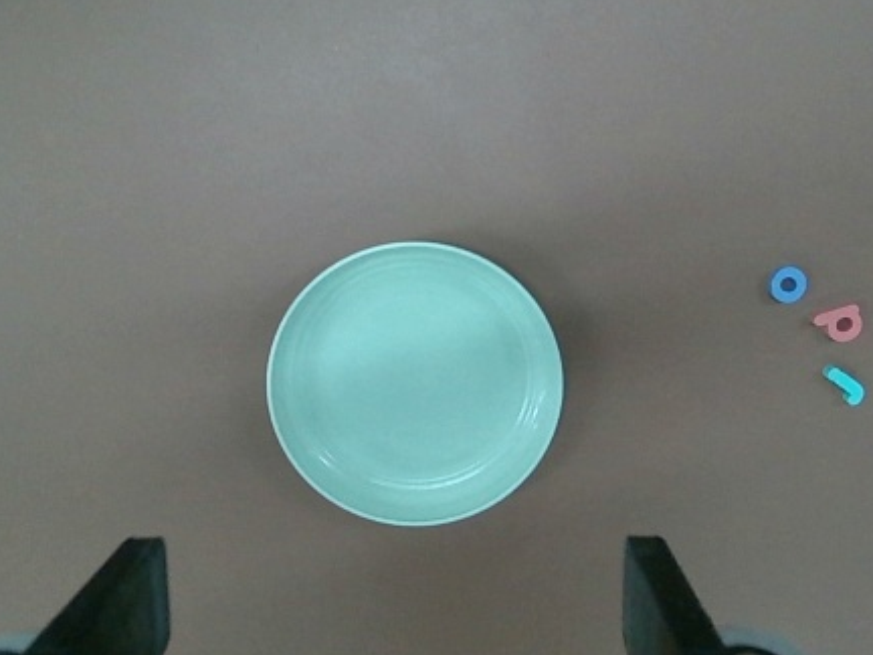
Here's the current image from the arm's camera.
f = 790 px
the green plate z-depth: 54 centimetres
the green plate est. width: 20 centimetres
